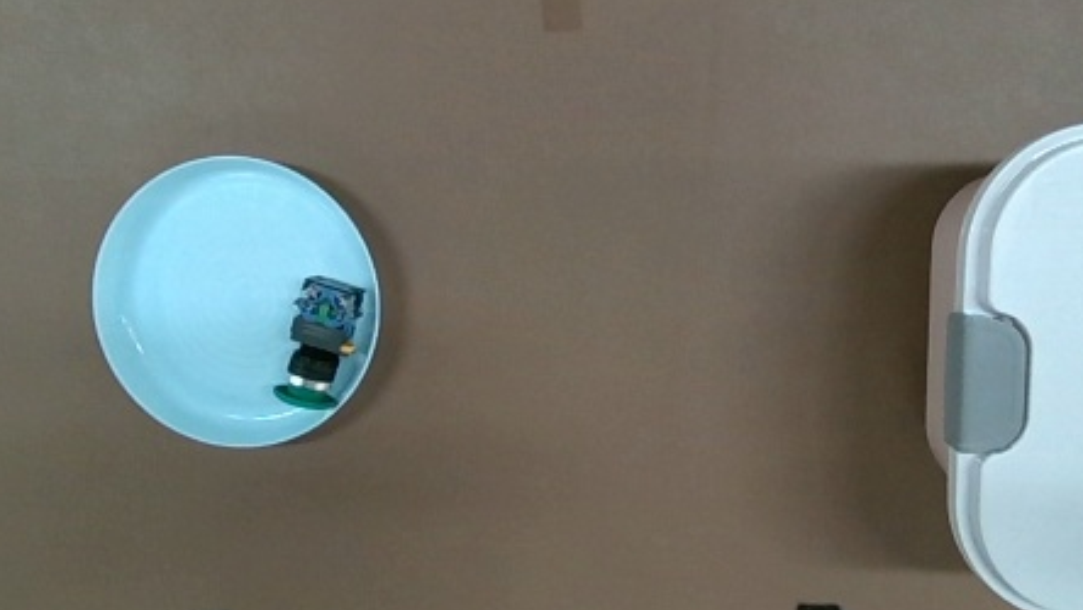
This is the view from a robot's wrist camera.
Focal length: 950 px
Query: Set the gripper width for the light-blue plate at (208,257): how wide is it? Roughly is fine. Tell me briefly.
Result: The span of the light-blue plate at (208,257) from edge to edge is 7 inches.
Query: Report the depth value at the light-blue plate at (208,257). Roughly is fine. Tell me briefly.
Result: The light-blue plate at (208,257) has a depth from the camera of 24 inches.
